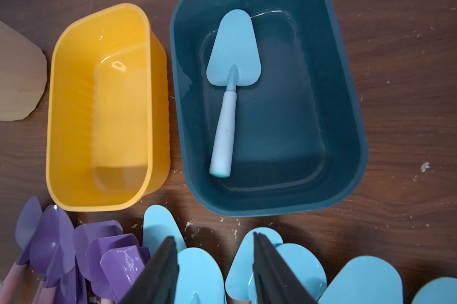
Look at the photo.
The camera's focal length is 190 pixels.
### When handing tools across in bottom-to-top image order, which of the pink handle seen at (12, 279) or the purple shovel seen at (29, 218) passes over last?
the purple shovel

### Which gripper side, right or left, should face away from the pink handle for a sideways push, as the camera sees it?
right

